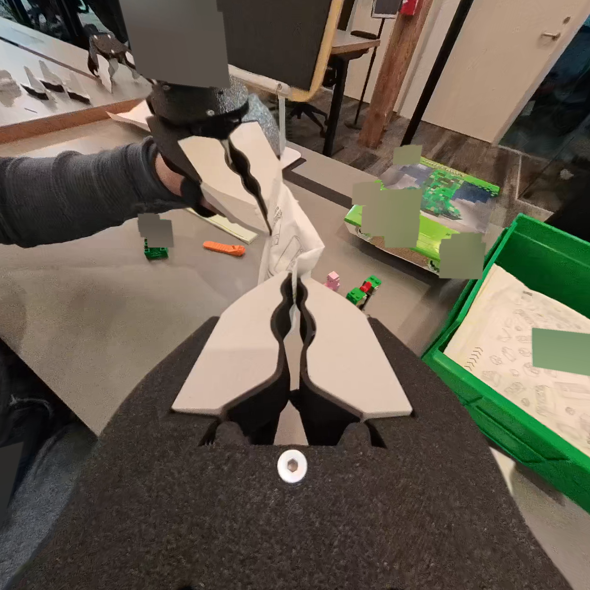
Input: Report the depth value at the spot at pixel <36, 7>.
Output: 307.3 centimeters
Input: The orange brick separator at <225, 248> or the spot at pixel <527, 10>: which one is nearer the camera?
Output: the orange brick separator at <225, 248>
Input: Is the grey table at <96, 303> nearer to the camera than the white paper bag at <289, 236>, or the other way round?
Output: the white paper bag
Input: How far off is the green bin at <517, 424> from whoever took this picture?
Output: 23.8 centimeters
